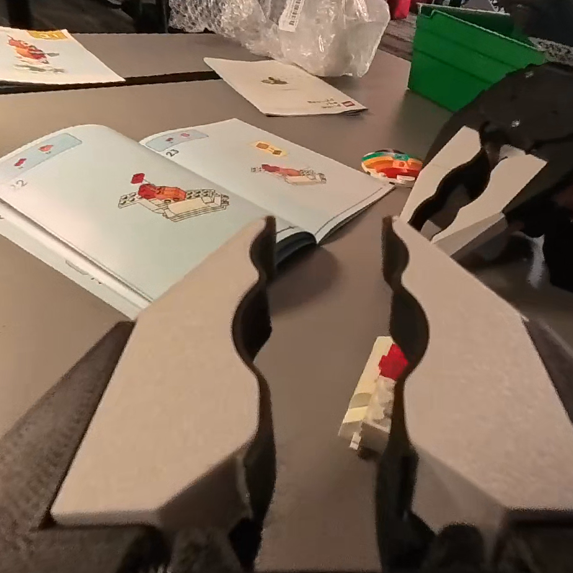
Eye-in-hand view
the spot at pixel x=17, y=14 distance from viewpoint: 212.7 cm
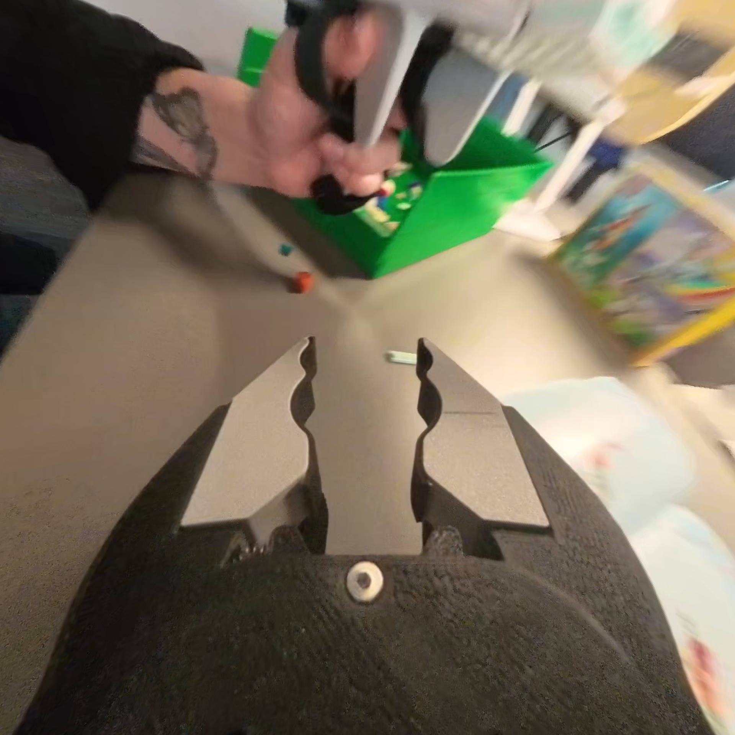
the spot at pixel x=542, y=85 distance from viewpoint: 43.5 cm
